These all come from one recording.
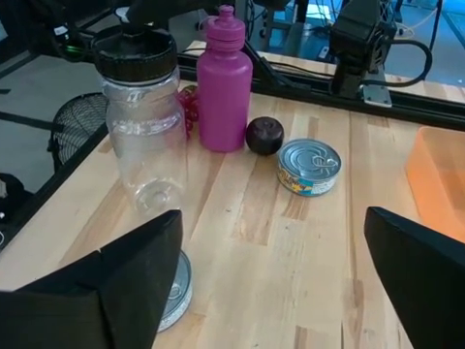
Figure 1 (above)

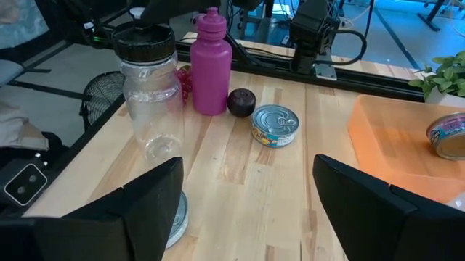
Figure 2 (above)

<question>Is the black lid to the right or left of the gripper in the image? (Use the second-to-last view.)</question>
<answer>Left</answer>
